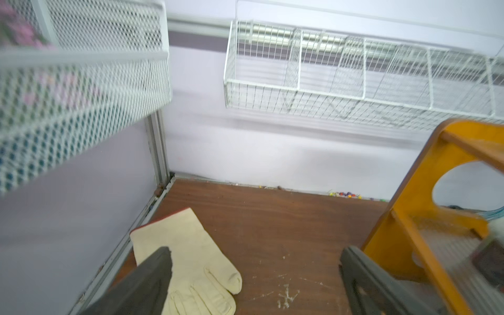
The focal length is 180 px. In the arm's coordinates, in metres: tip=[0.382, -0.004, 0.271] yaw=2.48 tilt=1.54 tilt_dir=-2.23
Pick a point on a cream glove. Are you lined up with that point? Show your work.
Cream glove: at (205, 273)
Where the gripper would land if it went straight down: below the image
Gap right in the image ≈ -0.062 m
Gap up in the image ≈ 0.125 m
Image right, in the arm's axes = (cos(yaw), sin(yaw)) = (cos(2.48), sin(2.48)) = (-0.789, 0.614)
Image up, in the arm's axes = (-sin(yaw), cos(yaw)) = (-0.614, -0.789)
Move = gap right × image right + gap up × image up = -0.062 × (-0.789, 0.614) + 0.125 × (-0.614, -0.789) = (-0.028, -0.137) m
New position = tip + move = (0.382, -0.004) + (-0.028, -0.137) = (0.354, -0.141) m
Length of the move = √((-0.028)² + (-0.137)²) = 0.140 m
Lined up (within 0.02 m)? 0.140 ≥ 0.02, so no
